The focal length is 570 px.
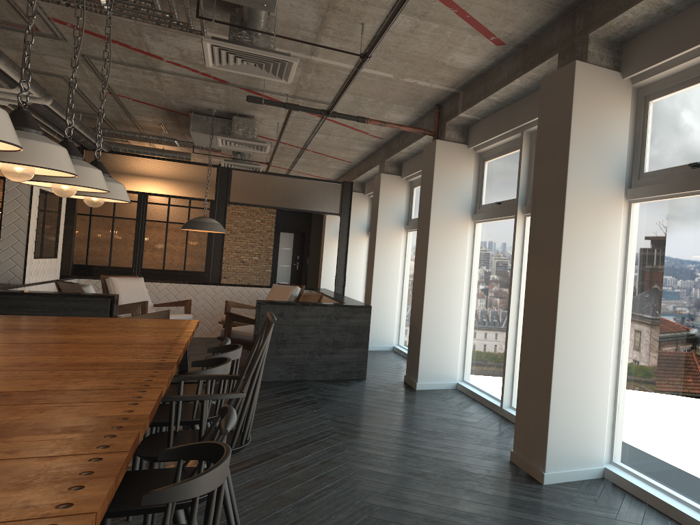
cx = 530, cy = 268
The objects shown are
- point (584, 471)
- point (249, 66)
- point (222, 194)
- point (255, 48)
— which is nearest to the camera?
point (584, 471)

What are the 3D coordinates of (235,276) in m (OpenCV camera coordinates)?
(-7.11, 0.20, 13.72)

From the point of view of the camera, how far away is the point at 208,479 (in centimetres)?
147

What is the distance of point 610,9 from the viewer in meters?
3.46

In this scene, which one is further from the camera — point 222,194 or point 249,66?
point 222,194

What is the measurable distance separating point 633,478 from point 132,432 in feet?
9.22

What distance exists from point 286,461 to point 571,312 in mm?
2050

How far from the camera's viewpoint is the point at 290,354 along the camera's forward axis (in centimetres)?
601

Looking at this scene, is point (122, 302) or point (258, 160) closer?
point (122, 302)

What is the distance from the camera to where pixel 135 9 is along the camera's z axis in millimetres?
3836

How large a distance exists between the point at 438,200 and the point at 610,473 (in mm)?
3502

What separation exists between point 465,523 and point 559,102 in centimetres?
259

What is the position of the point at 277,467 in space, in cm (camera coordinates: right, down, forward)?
(-155, 123, 351)

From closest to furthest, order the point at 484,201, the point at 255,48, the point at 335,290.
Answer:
the point at 255,48, the point at 484,201, the point at 335,290

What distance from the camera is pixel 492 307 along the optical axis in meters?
5.78

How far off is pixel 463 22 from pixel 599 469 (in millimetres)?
3281

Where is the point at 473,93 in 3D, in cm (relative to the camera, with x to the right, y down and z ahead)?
(-55, -168, 547)

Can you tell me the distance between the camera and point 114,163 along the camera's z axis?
869 centimetres

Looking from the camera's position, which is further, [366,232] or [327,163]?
[366,232]

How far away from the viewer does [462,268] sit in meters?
6.23

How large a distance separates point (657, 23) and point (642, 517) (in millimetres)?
2885

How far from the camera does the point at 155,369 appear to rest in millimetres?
2370

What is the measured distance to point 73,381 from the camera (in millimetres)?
2051
